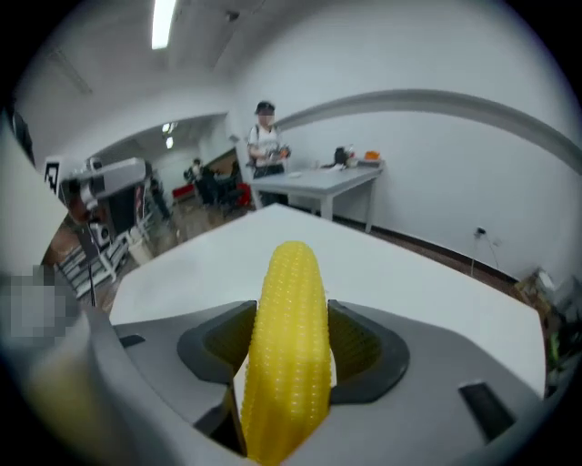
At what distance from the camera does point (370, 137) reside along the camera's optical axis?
3.644ft

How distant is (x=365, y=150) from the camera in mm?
1218

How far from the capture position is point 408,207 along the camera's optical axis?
1137 mm

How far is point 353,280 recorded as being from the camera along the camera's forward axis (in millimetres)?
216

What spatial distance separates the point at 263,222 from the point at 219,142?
174.61 inches

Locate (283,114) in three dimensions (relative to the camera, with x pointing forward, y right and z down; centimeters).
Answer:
(158.4, -11.9, -166.2)

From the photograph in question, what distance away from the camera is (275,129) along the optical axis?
137.7 cm

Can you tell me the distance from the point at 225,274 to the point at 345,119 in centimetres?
175.1

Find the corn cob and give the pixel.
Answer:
(291,345)

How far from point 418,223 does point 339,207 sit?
959 millimetres

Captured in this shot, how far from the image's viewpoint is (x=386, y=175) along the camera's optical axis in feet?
3.851

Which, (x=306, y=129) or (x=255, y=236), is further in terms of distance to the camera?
(x=306, y=129)

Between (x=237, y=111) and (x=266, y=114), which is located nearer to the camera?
(x=266, y=114)

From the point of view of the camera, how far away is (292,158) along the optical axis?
2.013 m

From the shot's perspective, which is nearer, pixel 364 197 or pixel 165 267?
pixel 165 267

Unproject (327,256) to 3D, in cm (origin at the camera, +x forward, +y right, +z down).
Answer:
(27.4, 7.4, 4.9)

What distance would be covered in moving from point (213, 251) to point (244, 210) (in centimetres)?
282.4

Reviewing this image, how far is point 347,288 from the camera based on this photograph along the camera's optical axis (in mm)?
205
